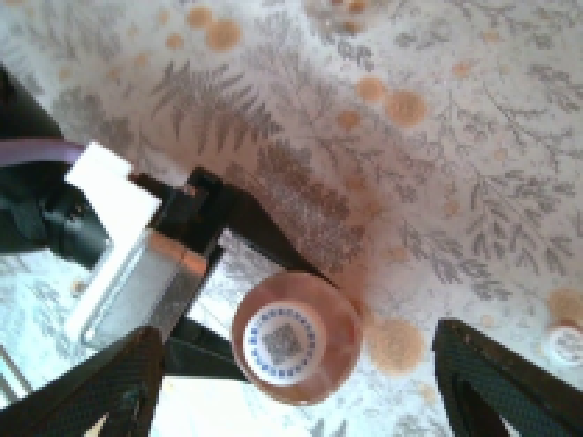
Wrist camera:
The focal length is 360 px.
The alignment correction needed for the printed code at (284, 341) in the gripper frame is 0.5 cm left and 2.4 cm down.
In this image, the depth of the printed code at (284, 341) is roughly 12.7 cm.
